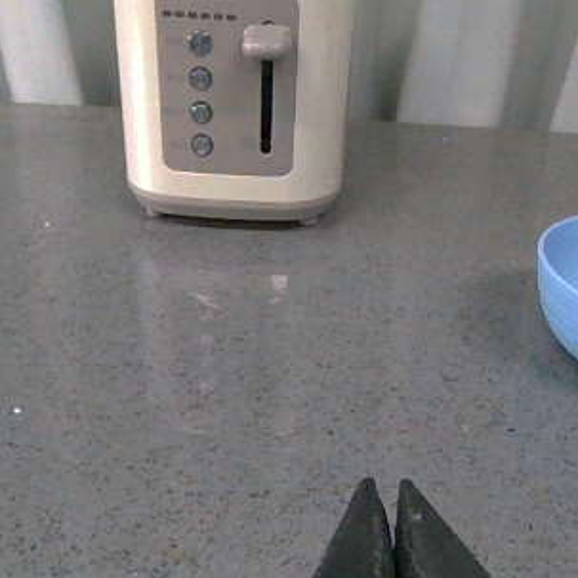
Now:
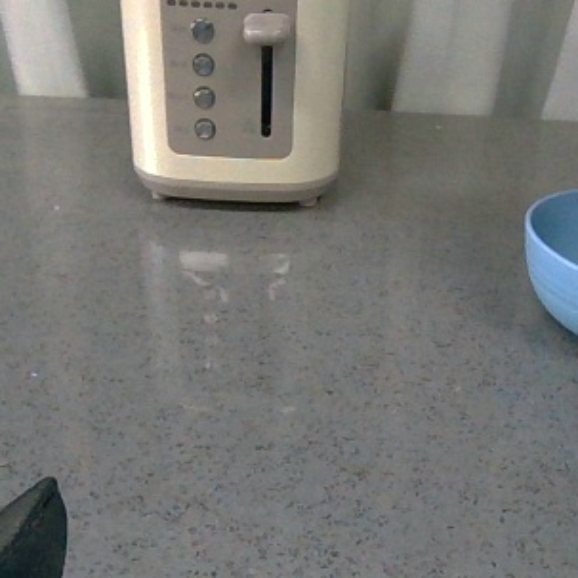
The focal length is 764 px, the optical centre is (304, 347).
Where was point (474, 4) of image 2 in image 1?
[481, 14]
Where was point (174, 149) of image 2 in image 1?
[170, 166]
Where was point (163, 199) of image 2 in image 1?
[157, 216]
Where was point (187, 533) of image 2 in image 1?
out of view
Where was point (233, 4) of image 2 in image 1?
[232, 16]
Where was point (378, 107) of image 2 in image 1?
[382, 118]
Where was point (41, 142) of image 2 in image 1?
[33, 152]
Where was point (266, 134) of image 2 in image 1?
[265, 151]
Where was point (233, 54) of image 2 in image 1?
[231, 67]
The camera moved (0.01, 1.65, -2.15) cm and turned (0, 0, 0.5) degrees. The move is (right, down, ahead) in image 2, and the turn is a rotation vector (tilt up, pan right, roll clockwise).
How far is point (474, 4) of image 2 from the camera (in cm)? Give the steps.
In image 1: (481, 14)
Lens distortion: small
Corrected for the turn = (481, 14) rotated by (0, 0, -0.5) degrees = (478, 12)
Shift in y = 12 - 4 = 8 px, too small to triangulate
Estimated depth ≈ 72.6 cm
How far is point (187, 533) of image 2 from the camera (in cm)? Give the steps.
In image 1: out of view, so can't triangulate
Estimated depth ≈ 28.8 cm
